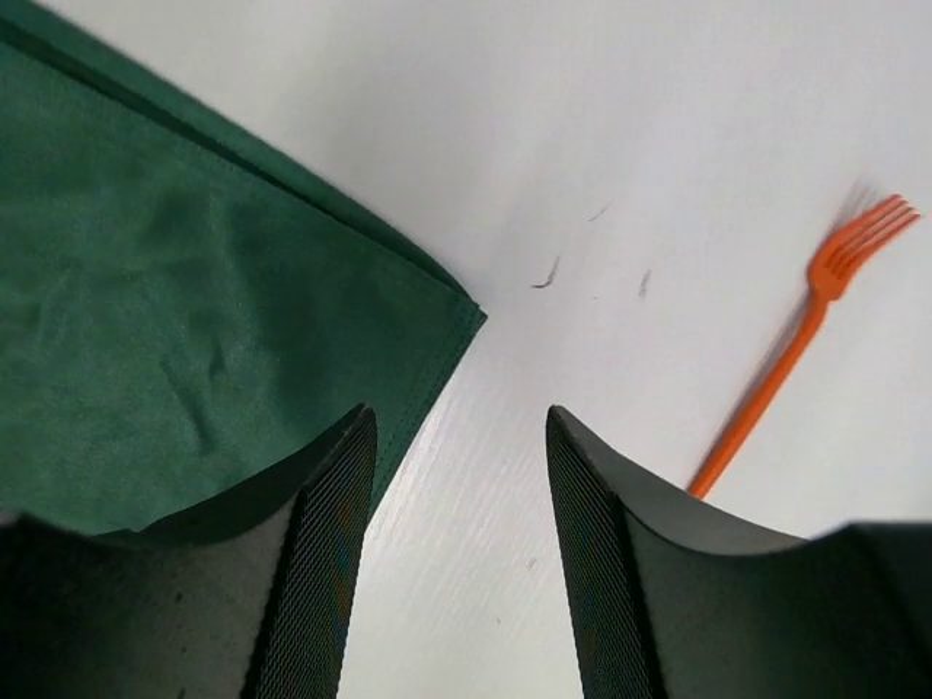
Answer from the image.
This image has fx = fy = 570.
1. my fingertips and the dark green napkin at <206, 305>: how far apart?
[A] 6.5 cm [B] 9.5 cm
B
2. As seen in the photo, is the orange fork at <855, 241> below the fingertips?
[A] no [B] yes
A
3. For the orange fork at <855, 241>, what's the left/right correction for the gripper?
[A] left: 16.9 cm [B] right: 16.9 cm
B
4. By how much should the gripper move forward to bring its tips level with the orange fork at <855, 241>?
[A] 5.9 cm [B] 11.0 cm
B
